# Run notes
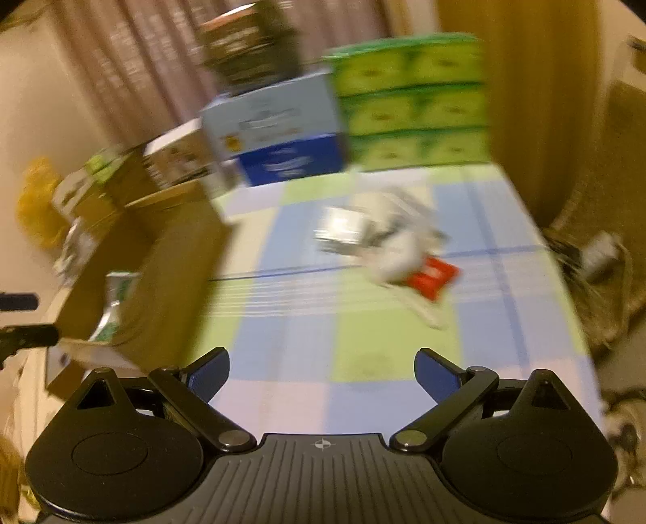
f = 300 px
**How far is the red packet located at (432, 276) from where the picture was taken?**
36.7 centimeters.

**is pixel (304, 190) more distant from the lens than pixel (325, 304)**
Yep.

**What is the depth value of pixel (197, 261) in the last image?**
47.8 centimeters.

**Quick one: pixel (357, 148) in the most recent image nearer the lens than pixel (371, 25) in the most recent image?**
Yep.

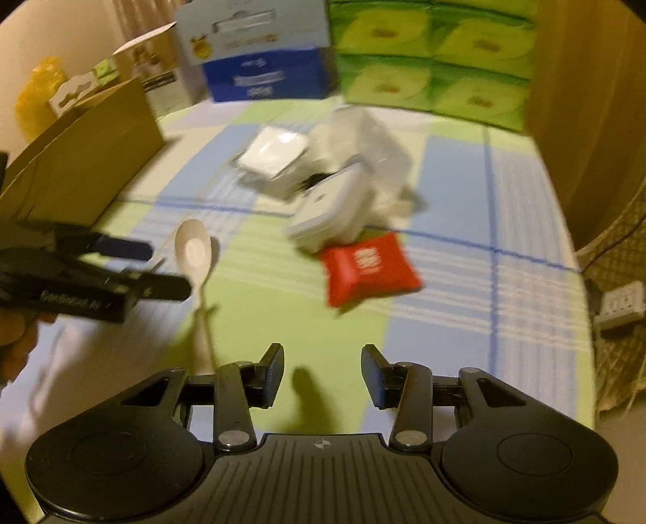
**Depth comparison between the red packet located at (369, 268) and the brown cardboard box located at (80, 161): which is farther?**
The brown cardboard box.

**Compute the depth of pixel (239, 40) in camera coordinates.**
35.9 centimeters.

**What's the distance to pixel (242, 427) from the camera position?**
6.2 centimeters.

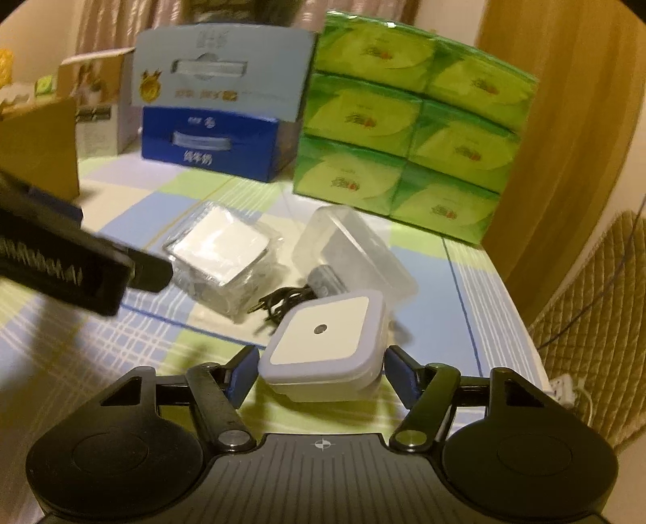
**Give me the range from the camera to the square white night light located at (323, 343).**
13.3 centimeters.

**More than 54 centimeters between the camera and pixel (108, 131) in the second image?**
Nope.

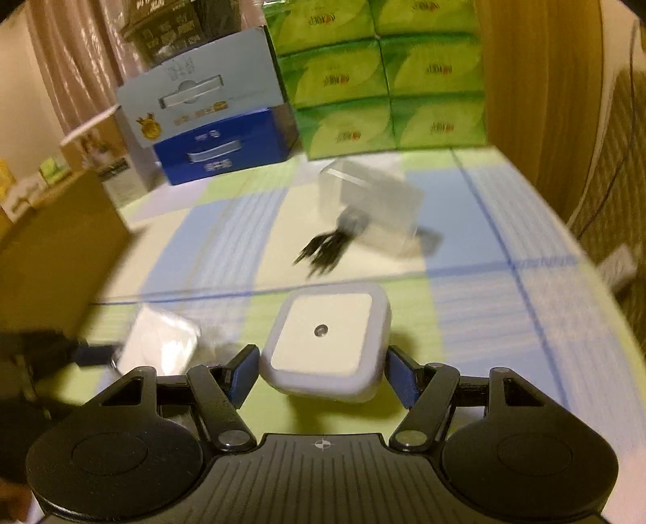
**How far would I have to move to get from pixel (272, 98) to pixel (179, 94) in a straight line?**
15.1 centimeters.

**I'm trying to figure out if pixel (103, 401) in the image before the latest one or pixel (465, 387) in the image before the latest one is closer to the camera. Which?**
Pixel (103, 401) in the image before the latest one.

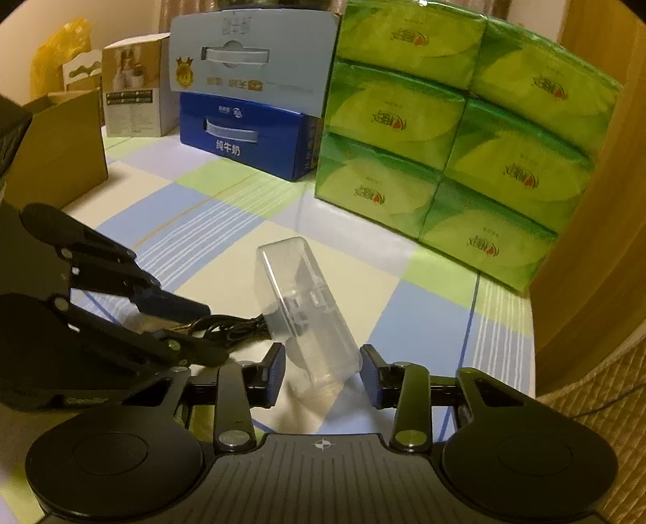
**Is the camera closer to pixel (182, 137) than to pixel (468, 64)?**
Nope.

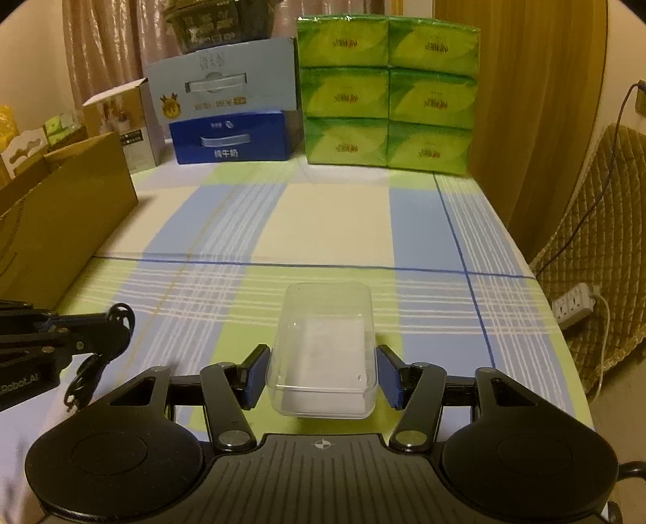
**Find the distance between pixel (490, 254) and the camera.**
30.8 centimeters.

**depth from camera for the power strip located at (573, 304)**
50.4 centimeters.

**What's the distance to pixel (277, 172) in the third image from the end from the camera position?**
42.2 centimeters.

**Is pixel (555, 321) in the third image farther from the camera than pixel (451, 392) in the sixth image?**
Yep.

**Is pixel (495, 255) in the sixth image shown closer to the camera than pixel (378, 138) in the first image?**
Yep.

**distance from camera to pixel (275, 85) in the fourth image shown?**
35.6 centimeters.

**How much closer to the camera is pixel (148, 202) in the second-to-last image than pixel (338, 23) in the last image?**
4.6 centimeters.

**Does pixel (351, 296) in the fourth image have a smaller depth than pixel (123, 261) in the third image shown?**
Nope.

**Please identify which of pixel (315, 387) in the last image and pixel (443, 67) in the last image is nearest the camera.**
Pixel (315, 387) in the last image.

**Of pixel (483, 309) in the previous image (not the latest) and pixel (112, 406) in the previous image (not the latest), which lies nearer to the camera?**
Pixel (112, 406) in the previous image (not the latest).

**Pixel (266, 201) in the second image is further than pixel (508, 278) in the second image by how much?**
8.2 centimeters.

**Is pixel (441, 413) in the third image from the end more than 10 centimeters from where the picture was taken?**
Nope.

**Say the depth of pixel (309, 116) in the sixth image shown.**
42.3 centimeters.

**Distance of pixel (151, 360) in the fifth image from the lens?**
11.5 centimeters.

